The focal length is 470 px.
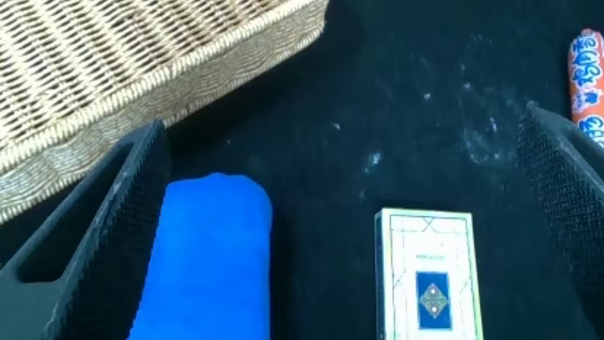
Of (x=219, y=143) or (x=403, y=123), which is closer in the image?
(x=219, y=143)

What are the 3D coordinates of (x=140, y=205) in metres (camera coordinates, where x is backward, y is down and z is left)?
(-0.105, 0.008, 0.036)

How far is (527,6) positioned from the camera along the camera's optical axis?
15.40 inches

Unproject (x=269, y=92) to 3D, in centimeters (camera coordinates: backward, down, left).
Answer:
(-32.9, -5.5, 2.3)

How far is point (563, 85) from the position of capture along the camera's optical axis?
0.372m

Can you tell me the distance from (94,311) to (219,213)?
16.4 centimetres

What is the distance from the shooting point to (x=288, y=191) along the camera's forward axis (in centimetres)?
30.9

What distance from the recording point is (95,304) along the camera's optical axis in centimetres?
8.1

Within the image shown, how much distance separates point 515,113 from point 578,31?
0.363 ft

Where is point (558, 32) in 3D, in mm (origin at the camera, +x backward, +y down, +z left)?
(-388, -116, -216)

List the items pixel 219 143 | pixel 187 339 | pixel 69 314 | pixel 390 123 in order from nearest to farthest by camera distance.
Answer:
pixel 69 314, pixel 187 339, pixel 219 143, pixel 390 123

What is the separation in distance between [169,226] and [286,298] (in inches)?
3.52

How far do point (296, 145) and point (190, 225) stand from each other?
0.106 meters

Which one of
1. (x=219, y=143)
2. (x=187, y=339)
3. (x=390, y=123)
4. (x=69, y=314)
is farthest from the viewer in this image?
(x=390, y=123)

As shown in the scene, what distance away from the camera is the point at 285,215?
0.304m

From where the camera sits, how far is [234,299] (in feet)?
0.781

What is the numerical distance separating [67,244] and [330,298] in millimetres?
226

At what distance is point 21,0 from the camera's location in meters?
0.317

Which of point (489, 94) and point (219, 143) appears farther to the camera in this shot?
point (489, 94)

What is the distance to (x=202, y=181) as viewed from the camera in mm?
249

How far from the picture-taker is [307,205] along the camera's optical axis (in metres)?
0.308

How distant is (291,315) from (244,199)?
0.269ft

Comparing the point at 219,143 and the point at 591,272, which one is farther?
the point at 219,143
